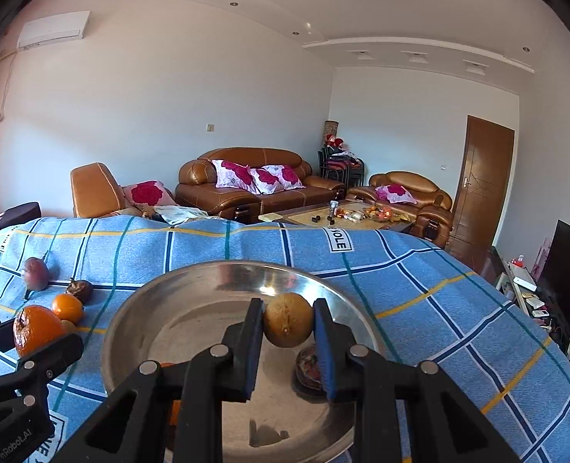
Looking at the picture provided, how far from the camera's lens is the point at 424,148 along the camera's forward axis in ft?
10.75

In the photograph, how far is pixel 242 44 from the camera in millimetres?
2418

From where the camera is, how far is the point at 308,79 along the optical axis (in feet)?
11.53

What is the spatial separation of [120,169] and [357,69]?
4.27 metres

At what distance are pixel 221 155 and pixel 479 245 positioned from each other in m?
4.18

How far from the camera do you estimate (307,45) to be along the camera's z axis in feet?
10.17

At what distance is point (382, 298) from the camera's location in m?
0.26

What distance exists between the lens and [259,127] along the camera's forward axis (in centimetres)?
313.4

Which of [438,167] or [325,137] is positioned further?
[325,137]

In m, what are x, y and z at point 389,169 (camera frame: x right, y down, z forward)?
(1.798, -1.096, 3.716)

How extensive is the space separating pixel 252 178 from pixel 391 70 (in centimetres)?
337.1

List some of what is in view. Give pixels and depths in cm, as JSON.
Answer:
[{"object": "steel bowl", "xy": [129, 317], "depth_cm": 17.1}, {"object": "small yellow-brown fruit", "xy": [288, 320], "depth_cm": 10.3}]

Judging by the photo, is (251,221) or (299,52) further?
(299,52)

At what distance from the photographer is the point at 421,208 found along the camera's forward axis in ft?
9.45

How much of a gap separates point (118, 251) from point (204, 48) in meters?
2.99

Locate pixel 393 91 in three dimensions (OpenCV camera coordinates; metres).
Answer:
(1.901, -2.529, 3.352)

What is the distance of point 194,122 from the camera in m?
2.41

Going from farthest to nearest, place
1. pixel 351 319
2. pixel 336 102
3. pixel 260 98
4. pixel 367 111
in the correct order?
1. pixel 336 102
2. pixel 367 111
3. pixel 260 98
4. pixel 351 319
